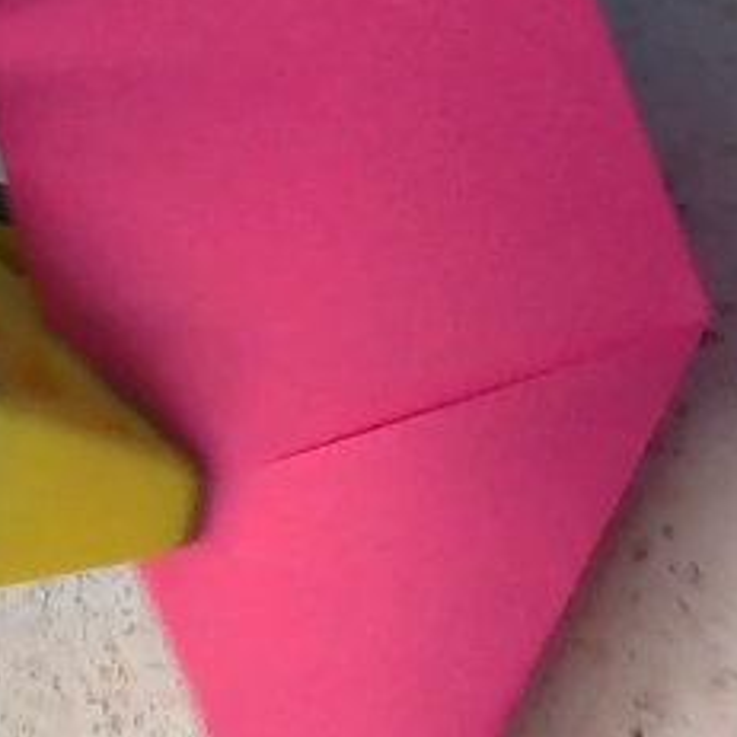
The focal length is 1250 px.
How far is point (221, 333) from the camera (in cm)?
18.3
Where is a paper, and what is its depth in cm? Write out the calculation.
Position in the image: (342, 205)
Opposite edges: (158, 414), (673, 226)
Span in the image = sqrt((673 - 158)**2 + (414 - 226)**2) = 548 px
Real span ~ 7.9 cm
Distance from the camera = focal length * real span / span in the image = 1250 * 7.9 / 548 = 18.0 cm
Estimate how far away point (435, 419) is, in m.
0.169
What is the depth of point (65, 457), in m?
0.179
